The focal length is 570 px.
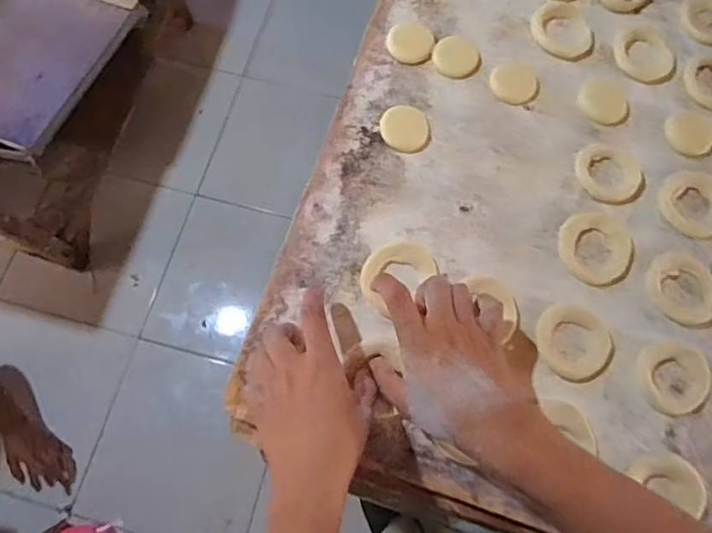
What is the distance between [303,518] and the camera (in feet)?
1.302

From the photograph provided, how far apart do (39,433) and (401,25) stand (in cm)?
129.4

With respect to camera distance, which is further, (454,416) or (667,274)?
(667,274)

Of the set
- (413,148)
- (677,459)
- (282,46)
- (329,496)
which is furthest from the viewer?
(282,46)

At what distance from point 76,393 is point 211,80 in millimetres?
939

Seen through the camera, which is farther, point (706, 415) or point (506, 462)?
point (706, 415)

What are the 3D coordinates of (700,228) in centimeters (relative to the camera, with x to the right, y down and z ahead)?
(34.0, -4.0, 56.5)

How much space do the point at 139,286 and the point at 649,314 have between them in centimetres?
130.0

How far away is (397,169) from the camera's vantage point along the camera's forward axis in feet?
1.884

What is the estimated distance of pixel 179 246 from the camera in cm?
154.5

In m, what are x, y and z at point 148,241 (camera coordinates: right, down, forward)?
(-0.562, -0.072, 1.556)

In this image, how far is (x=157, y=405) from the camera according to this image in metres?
1.488

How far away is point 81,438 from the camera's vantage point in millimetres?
1450

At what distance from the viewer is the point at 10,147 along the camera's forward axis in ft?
4.308

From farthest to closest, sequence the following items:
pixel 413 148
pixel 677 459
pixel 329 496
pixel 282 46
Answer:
pixel 282 46, pixel 413 148, pixel 677 459, pixel 329 496

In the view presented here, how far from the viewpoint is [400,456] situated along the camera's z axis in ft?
1.682

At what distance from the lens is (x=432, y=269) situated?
0.548 metres

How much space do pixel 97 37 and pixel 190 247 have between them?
668 mm

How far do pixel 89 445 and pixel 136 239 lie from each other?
52.7 cm

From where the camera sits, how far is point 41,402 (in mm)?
1456

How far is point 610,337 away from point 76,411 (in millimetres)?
1331

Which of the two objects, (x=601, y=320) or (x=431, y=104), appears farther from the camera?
(x=431, y=104)

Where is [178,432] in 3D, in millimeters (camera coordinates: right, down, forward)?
(-439, 401, 1481)
